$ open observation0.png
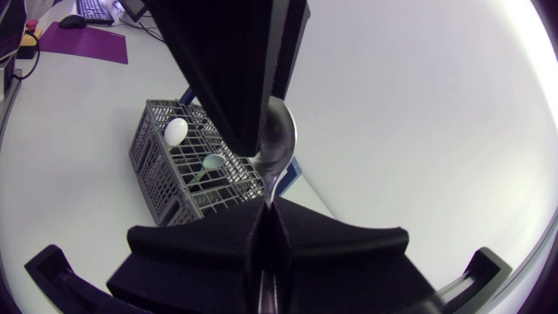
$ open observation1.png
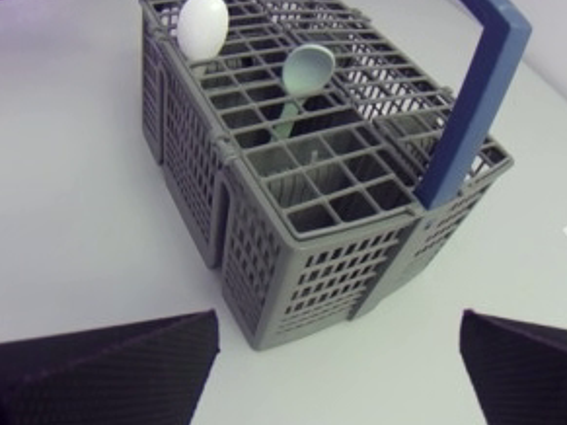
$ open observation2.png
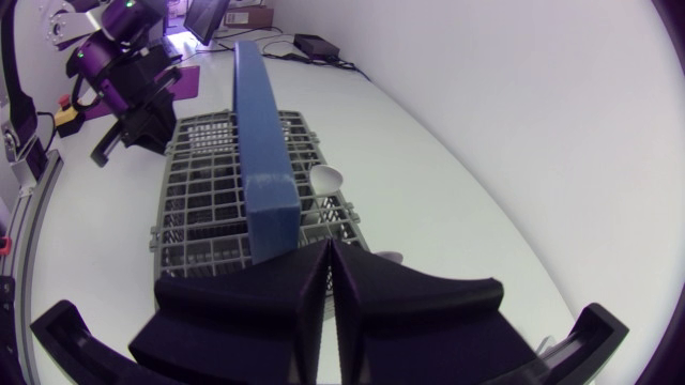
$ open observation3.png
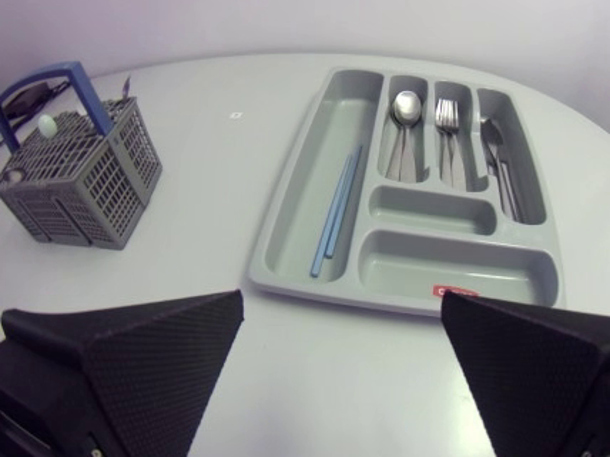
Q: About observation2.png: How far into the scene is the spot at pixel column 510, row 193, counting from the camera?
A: 43.2 cm
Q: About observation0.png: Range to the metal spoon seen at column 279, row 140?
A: 9.4 cm
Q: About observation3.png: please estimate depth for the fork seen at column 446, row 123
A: 41.5 cm
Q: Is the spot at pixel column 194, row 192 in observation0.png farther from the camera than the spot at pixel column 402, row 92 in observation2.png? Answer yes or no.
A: No
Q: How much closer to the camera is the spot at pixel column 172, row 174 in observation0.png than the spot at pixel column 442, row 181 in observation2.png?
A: 24.8 cm
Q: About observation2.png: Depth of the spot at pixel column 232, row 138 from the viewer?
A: 21.3 cm
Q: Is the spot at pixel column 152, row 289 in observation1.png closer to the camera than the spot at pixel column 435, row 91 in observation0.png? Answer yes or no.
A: Yes
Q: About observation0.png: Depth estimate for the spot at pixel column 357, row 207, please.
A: 66.0 cm
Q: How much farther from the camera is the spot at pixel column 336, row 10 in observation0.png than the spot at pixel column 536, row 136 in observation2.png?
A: 32.1 cm
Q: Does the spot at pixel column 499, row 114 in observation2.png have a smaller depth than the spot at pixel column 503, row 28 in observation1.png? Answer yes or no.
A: No
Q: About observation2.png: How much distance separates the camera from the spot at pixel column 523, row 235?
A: 40.3 cm
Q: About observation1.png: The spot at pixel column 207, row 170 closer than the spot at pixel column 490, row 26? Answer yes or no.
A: No
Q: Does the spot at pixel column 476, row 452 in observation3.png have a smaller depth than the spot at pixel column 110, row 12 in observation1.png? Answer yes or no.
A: Yes
